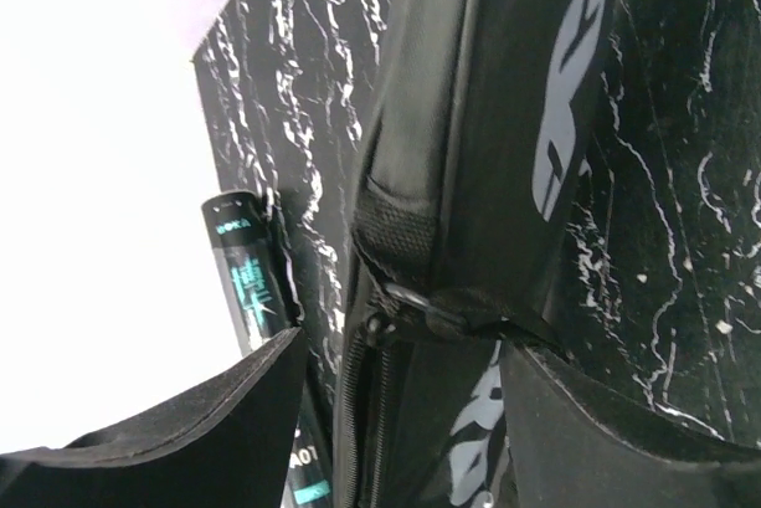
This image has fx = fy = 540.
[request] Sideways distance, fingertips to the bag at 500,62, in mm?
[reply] right by 25
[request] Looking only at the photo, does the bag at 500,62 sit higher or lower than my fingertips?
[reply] higher
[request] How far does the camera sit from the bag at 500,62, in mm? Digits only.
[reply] 135
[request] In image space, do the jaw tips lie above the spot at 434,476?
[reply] yes
